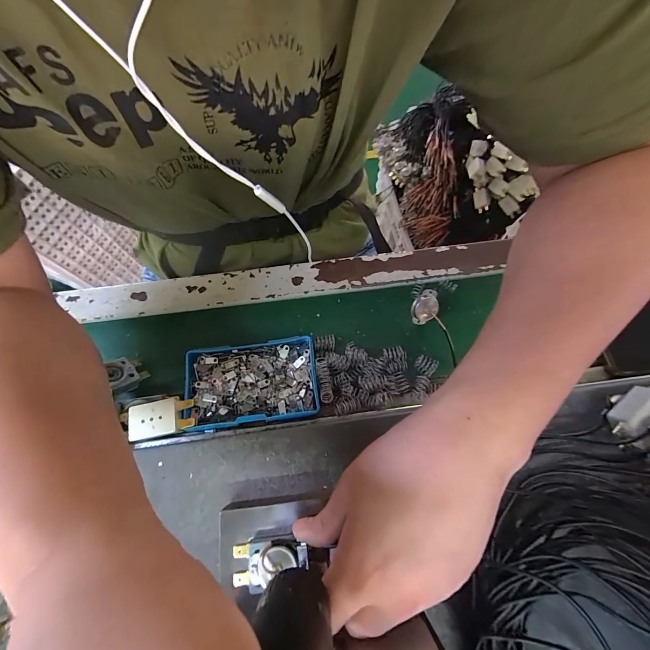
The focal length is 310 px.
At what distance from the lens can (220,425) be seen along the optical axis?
0.862 ft

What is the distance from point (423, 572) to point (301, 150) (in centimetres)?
26.0

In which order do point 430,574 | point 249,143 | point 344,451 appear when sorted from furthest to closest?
point 344,451 > point 249,143 > point 430,574

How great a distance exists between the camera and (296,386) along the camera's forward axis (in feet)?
0.93

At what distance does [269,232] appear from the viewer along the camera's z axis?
0.34 m

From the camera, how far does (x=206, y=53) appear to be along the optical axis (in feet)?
0.54

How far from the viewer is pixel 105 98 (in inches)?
6.87

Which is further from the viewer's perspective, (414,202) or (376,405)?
(414,202)

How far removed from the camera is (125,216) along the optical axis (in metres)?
0.27

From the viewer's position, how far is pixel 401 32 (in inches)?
6.30

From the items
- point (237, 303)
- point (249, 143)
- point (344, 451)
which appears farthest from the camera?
point (237, 303)

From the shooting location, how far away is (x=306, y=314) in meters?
0.32

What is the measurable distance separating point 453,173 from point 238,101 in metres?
0.59

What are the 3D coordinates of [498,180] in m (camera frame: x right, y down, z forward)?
(0.363, -0.302, 0.647)

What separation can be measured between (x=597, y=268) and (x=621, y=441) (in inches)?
5.96

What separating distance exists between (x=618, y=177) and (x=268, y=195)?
26.0 centimetres

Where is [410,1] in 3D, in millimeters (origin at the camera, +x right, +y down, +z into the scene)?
(41, -156, 149)

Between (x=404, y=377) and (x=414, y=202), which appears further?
(x=414, y=202)

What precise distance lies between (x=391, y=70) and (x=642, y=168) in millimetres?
187

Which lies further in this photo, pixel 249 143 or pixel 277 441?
pixel 277 441

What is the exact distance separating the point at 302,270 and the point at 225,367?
12.8 centimetres

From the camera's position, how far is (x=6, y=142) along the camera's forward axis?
182 millimetres

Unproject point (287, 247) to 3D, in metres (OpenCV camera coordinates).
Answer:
(-0.042, -0.086, 0.343)
